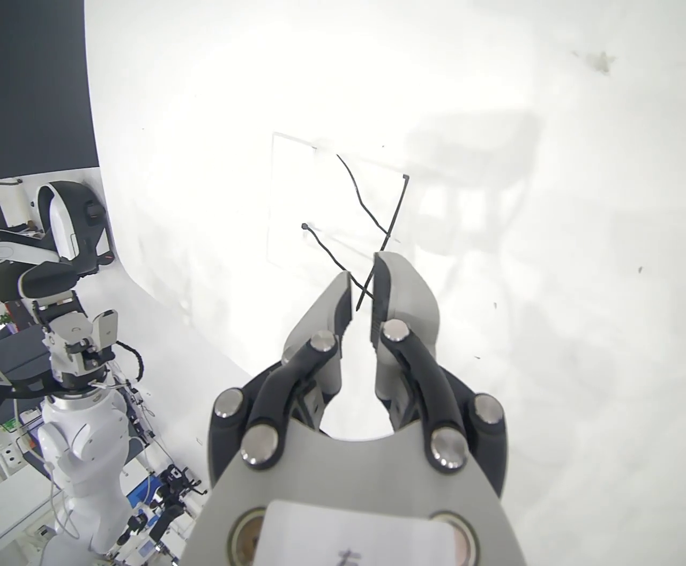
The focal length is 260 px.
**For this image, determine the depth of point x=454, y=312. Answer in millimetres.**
186 mm, roughly.

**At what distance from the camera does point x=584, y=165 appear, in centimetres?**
I'd estimate 12.3 cm.

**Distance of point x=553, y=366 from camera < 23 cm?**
yes

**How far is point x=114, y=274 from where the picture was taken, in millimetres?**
It's about 2530 mm away.

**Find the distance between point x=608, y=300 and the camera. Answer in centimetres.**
The camera is 13.9 cm from point x=608, y=300.

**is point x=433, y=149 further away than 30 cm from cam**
no

